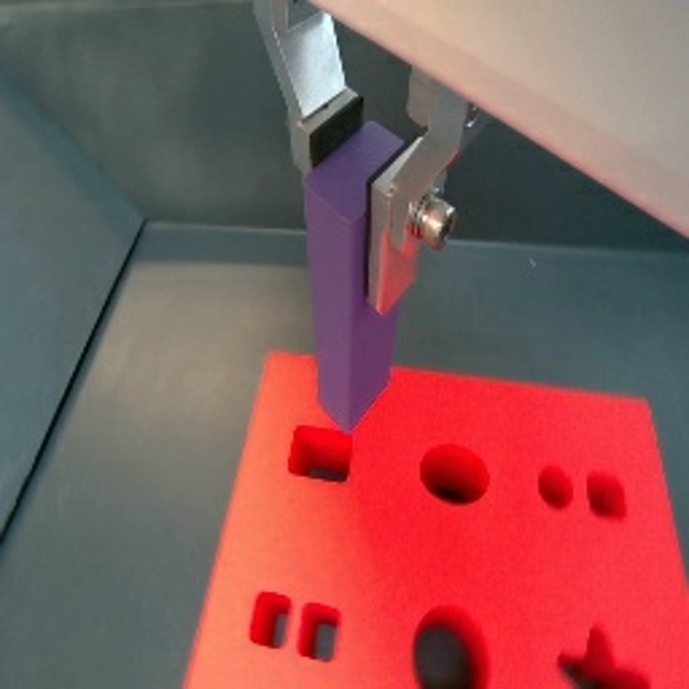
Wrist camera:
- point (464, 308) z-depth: 339 millimetres.
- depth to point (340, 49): 314 millimetres.
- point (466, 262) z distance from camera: 359 millimetres.
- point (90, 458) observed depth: 309 millimetres.
